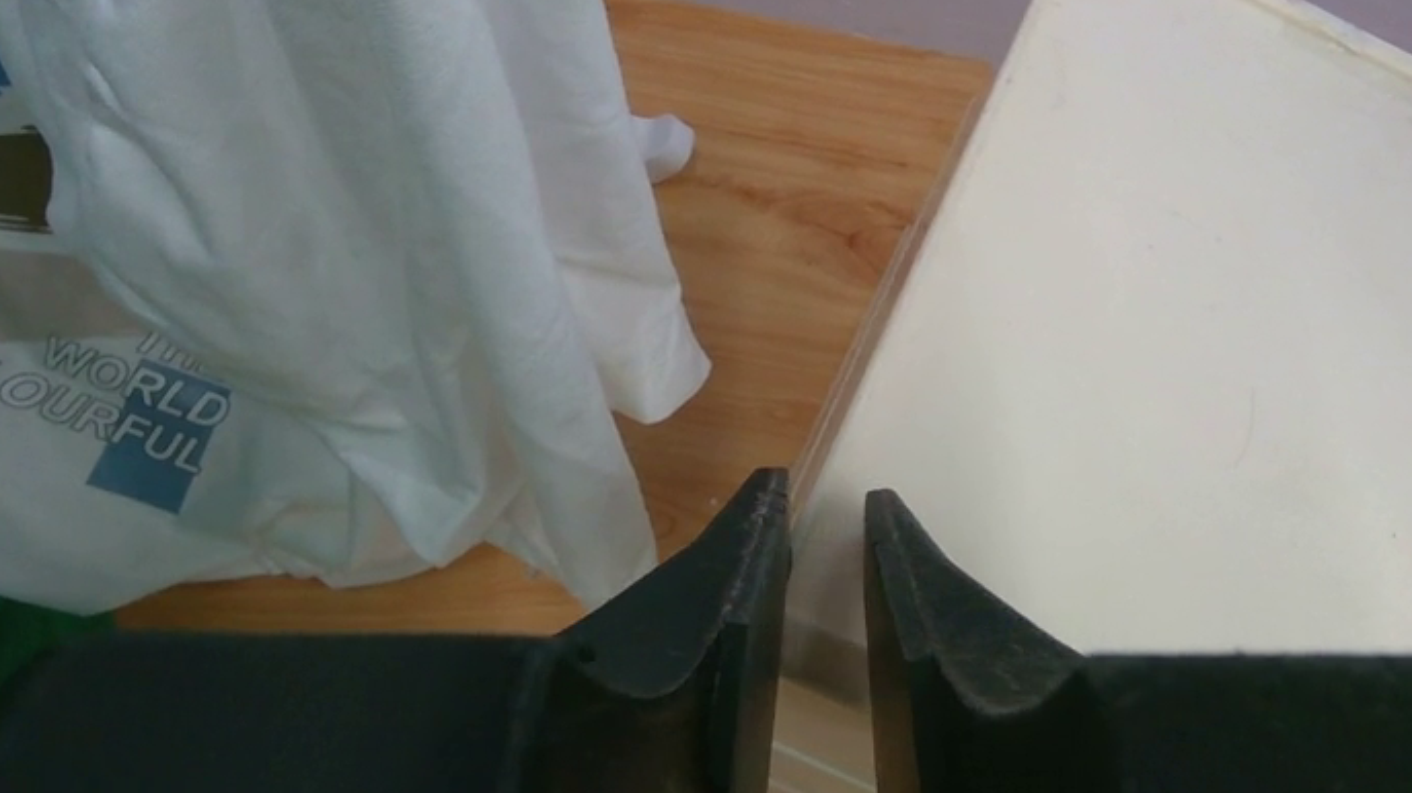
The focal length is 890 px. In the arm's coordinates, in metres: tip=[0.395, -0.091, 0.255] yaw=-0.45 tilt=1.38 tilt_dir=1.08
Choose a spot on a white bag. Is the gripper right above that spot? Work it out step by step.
White bag: pixel (354, 202)
Going straight down, the gripper lands at: (818, 510)
Gap right in the picture ≈ -0.085 m
Gap up in the picture ≈ 0.045 m
Picture right, in the arm's axes = (cos(yaw), sin(yaw)) = (cos(-0.45), sin(-0.45)) = (0.900, -0.435)
Picture up, in the arm's axes = (-sin(yaw), cos(yaw)) = (0.435, 0.900)
Move = gap right × picture right + gap up × picture up = -0.085 × (0.900, -0.435) + 0.045 × (0.435, 0.900) = (-0.057, 0.077) m
New position = tip + move = (0.395, -0.091) + (-0.057, 0.077) = (0.338, -0.014) m
Length of the move = √((-0.057)² + 0.077²) = 0.096 m
Lined up (within 0.02 m)? 0.096 ≥ 0.02, so no
